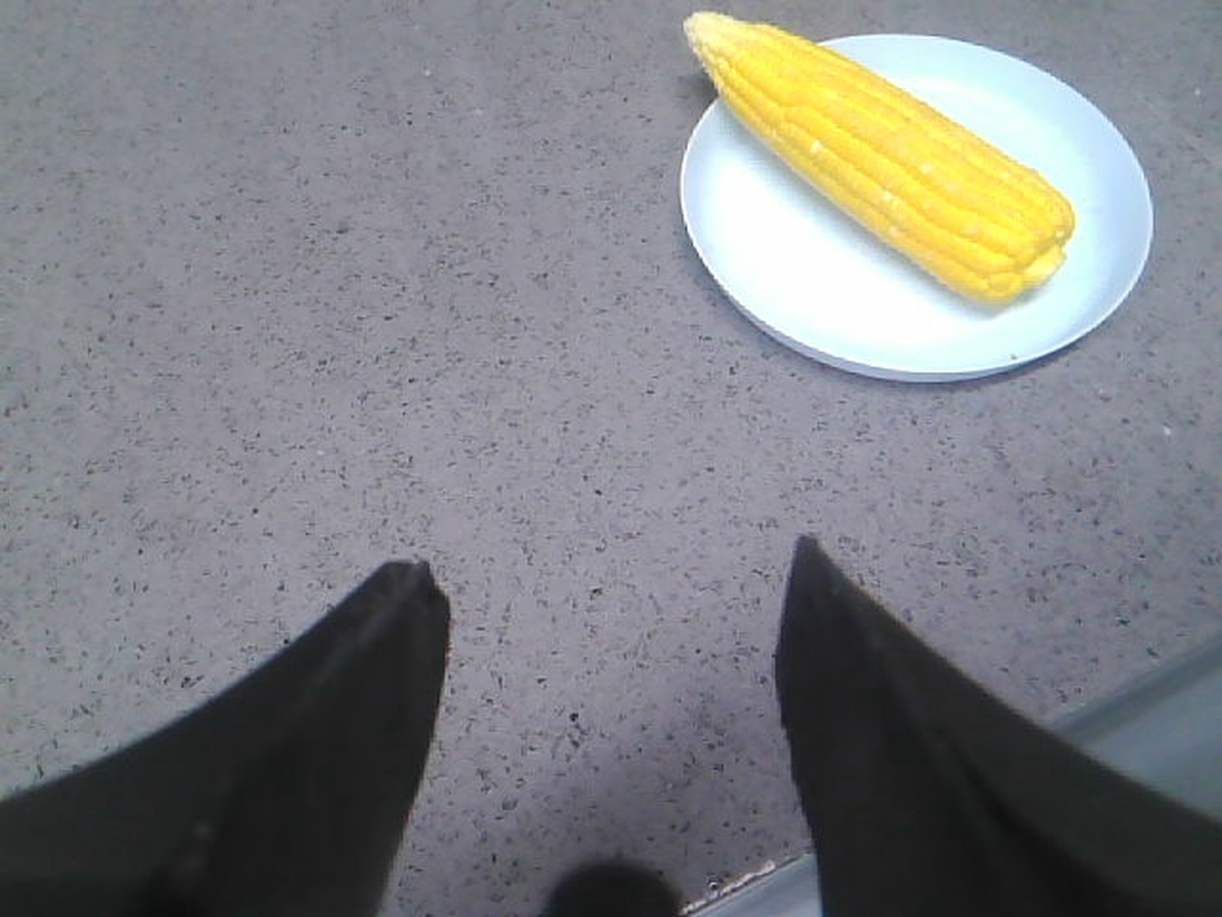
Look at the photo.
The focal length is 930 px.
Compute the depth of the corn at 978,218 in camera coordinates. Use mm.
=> 340 millimeters
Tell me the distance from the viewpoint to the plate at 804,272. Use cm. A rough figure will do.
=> 38 centimeters
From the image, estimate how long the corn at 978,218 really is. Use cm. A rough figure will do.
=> 18 centimeters
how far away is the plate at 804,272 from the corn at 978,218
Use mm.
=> 69 millimeters
